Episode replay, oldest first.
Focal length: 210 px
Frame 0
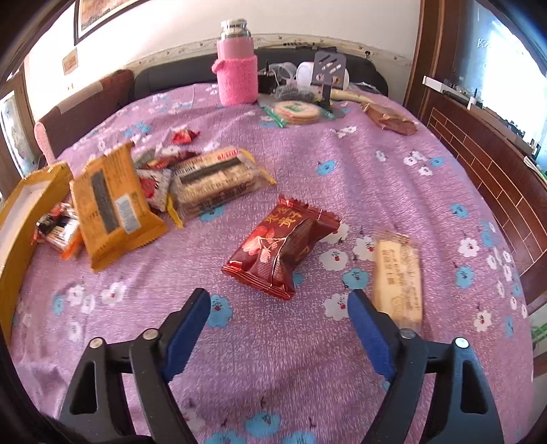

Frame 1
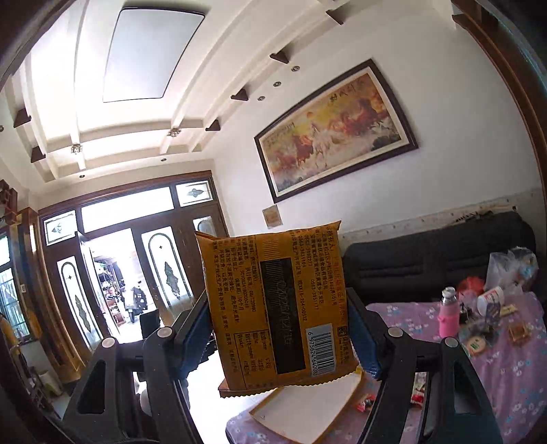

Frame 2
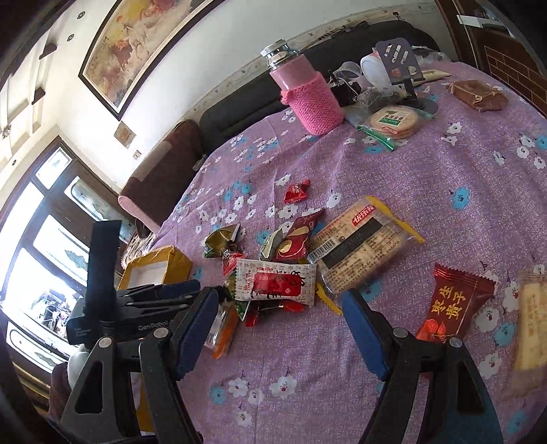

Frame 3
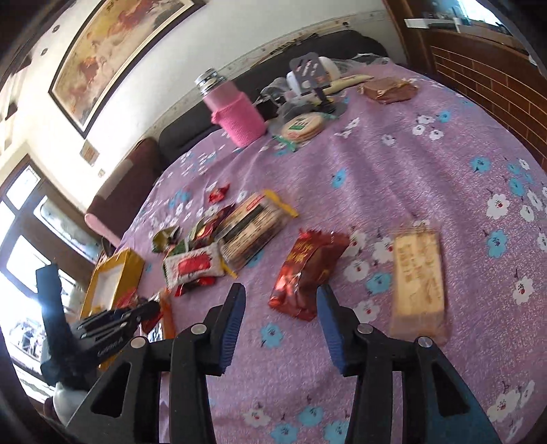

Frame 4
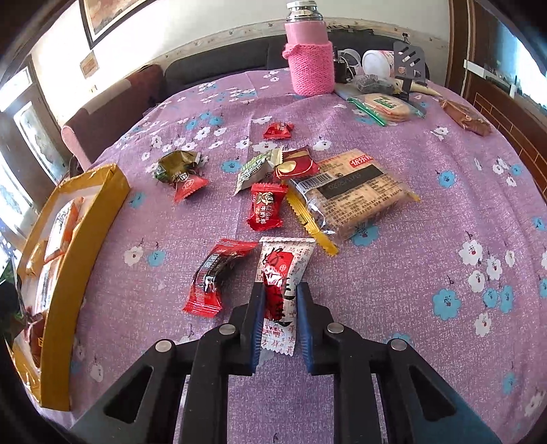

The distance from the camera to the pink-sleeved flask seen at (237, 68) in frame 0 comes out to 304 mm.
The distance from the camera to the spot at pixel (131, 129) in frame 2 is 1884 mm.
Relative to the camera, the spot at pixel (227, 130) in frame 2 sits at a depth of 1512 mm.
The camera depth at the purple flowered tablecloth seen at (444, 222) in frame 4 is 137 mm.
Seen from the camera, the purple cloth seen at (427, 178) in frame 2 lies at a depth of 174 mm.
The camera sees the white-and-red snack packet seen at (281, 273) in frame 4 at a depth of 120 mm.
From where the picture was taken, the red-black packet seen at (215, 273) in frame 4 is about 128 mm away.
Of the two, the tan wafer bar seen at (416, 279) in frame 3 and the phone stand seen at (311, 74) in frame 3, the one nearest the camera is the tan wafer bar.
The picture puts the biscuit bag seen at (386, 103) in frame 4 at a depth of 250 mm.
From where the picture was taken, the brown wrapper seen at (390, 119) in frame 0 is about 289 mm away.
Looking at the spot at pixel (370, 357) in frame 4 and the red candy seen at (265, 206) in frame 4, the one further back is the red candy seen at (265, 206) in frame 4.
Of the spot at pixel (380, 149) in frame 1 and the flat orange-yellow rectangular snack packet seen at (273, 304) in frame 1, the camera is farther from the spot at pixel (380, 149) in frame 1.
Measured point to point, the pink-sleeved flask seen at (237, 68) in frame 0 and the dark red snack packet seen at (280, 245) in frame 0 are 356 mm apart.
